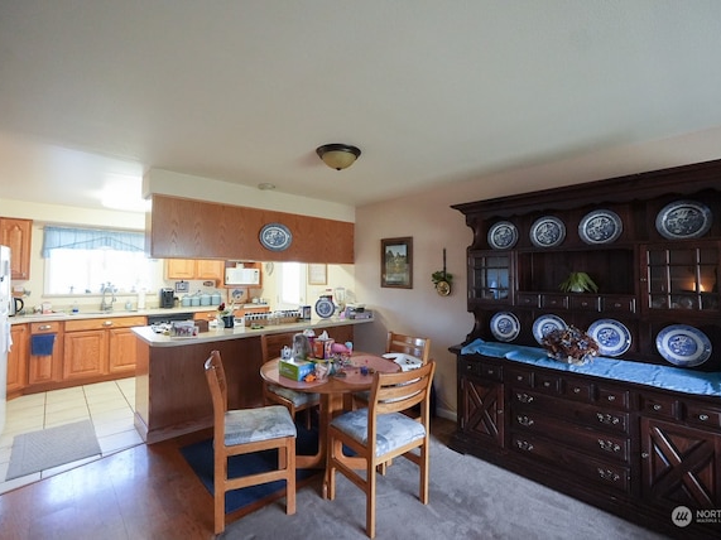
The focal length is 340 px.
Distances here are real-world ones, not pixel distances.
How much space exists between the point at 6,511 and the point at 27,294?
3583 mm

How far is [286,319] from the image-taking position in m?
3.74

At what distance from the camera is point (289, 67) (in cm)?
150

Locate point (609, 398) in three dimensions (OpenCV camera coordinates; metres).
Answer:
(1.52, 0.78, 2.04)

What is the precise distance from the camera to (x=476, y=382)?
2617mm

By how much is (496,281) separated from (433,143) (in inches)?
49.1

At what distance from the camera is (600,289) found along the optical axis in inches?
97.2

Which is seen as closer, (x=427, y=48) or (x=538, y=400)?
(x=427, y=48)

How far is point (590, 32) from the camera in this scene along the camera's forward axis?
49.7 inches

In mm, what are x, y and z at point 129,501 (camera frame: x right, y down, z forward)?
(-1439, 1446, 2138)

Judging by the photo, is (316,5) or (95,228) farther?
(95,228)

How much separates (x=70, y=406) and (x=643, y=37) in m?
5.44

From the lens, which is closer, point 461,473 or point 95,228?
point 461,473

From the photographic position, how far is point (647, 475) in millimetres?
1910

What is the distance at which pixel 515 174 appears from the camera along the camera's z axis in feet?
9.63

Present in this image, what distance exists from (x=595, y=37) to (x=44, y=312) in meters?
6.16

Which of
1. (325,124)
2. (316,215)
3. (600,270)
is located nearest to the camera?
(325,124)

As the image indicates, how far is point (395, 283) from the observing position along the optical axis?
3.88 meters

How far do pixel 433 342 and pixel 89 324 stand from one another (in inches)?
172

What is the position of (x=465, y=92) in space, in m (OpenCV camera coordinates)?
(0.53, -0.89, 1.69)

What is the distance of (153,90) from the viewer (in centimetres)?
169

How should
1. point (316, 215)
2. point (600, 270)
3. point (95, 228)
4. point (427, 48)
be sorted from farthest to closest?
point (95, 228), point (316, 215), point (600, 270), point (427, 48)

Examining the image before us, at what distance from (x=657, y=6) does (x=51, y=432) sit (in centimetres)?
490
